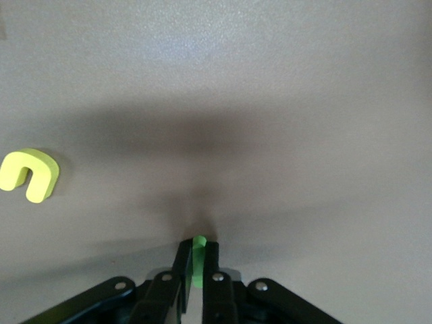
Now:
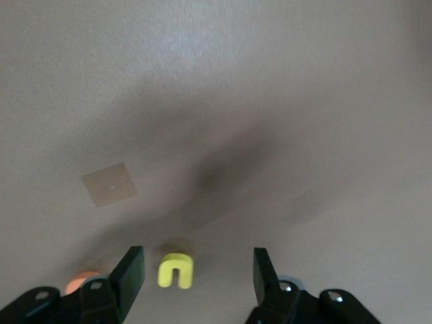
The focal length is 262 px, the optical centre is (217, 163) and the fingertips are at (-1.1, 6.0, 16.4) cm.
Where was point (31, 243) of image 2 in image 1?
out of view
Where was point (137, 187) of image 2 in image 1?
[7, 31]
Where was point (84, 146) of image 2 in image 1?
out of view
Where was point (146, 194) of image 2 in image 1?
[21, 46]
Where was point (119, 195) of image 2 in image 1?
out of view
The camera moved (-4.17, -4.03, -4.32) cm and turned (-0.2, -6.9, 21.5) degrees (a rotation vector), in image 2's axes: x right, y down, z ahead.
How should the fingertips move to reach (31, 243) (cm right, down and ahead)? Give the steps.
In image 1: out of view, so can't triangulate
Depth: about 17.8 cm
Right of the camera: about -12.8 cm
Down from the camera: about 5.5 cm
Offset = (right, down, depth) - fingertips = (-12.8, 5.5, 17.8) - (-1.1, 6.0, 16.4) = (-11.7, -0.5, 1.4) cm
Between the fingers? no
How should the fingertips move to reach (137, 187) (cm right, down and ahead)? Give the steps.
In image 1: (7, 31)
Lens distortion: small
Corrected for the turn = (7, 31) rotated by (0.2, 6.9, -21.5) degrees = (24, 115)
Parallax in x = 24 - 137 = -113 px
Pixels from centre = 24 - 217 = -193 px
Depth = (focal length * move right - pixels from centre * move ahead) / parallax = (262 * (-4.17) - (-193) * (-4.32)) / (-113) = (-1092.54 - 833.76) / (-113) = -1926.3 / (-113) = 17.0 cm
Right of the camera = (x - centre x) * depth / focal length = (137 - 217) * 17.0 / 262 = -5.2 cm
Down from the camera = (y - centre y) * depth / focal length = (187 - 163) * 17.0 / 262 = 1.6 cm
Offset = (right, down, depth) - fingertips = (-5.2, 1.6, 17.0) - (-1.1, 6.0, 16.4) = (-4.1, -4.4, 0.6) cm
Between the fingers? no
